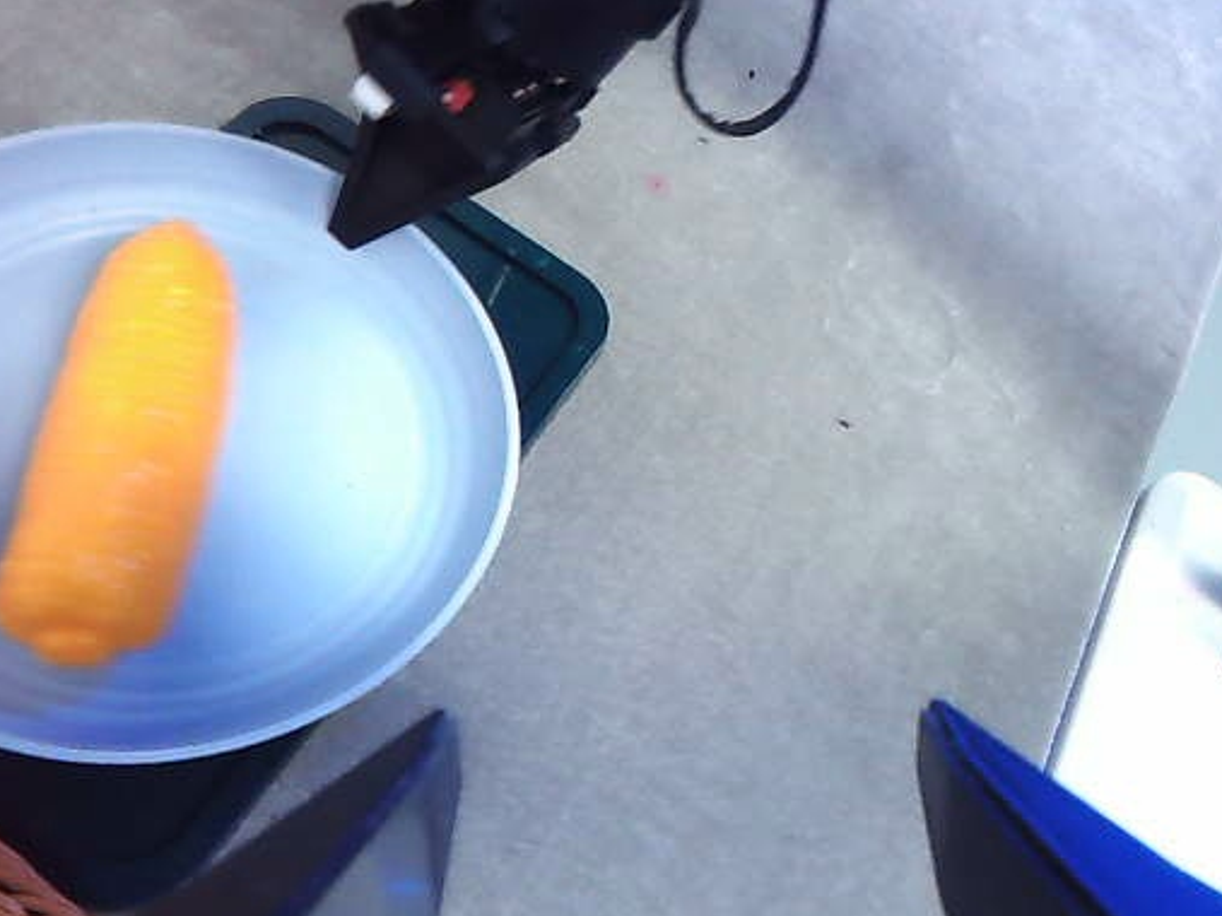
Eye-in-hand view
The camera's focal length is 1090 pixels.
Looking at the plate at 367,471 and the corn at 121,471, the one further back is the plate.
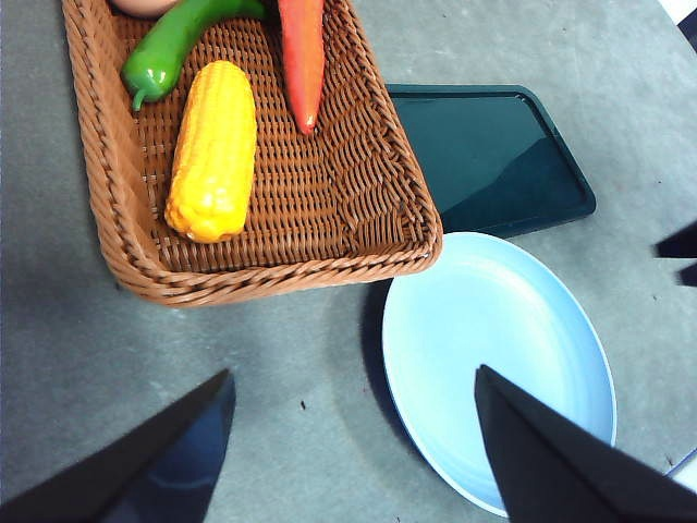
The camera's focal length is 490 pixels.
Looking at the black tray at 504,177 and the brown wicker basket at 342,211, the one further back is the black tray.
